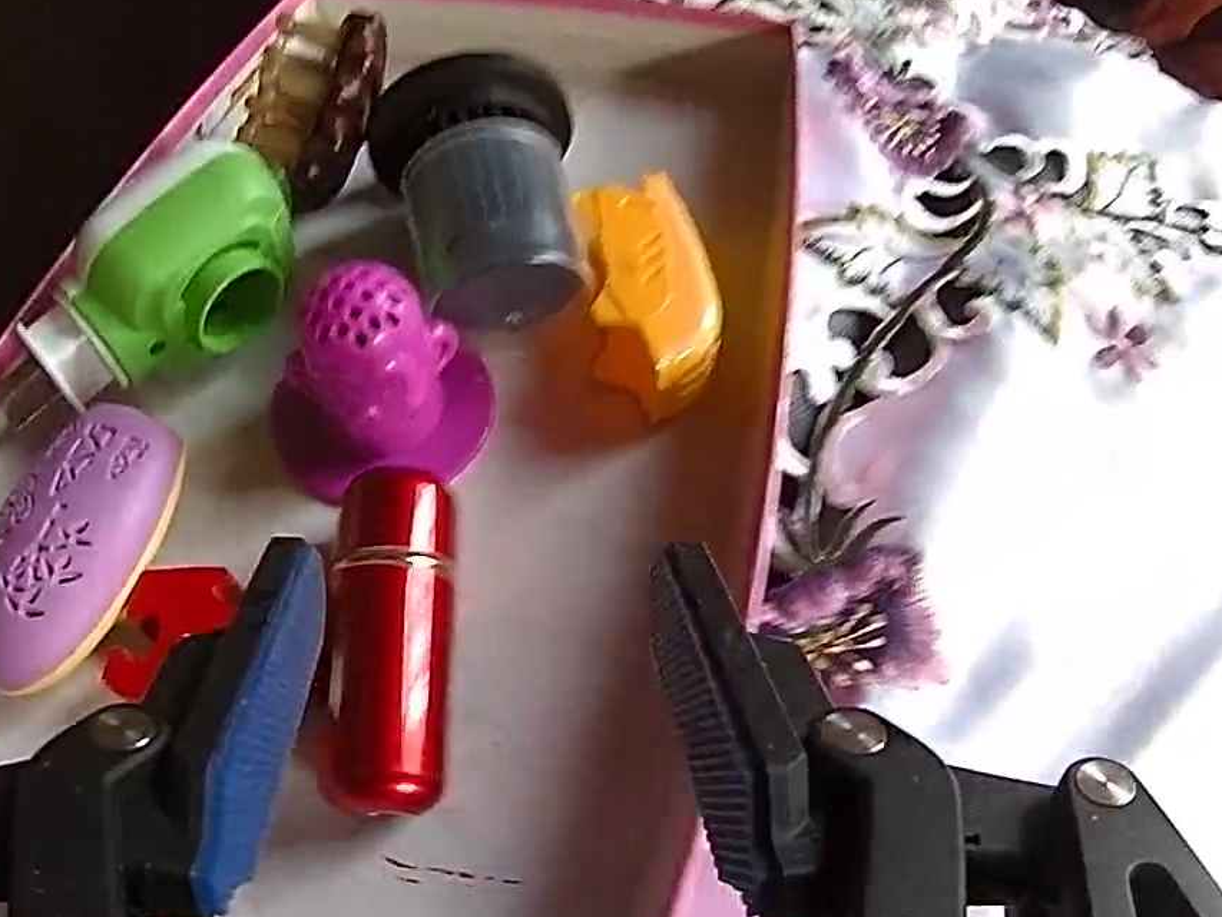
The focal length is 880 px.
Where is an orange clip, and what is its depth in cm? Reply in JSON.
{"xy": [655, 303], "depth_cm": 20.4}
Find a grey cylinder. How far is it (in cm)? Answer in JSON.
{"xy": [490, 202], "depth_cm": 21.1}
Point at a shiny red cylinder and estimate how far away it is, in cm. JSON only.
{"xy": [393, 639], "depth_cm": 16.0}
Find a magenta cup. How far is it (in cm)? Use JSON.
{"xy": [383, 360], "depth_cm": 18.9}
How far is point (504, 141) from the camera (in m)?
0.218
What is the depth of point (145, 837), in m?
0.062
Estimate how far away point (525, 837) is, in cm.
15.2
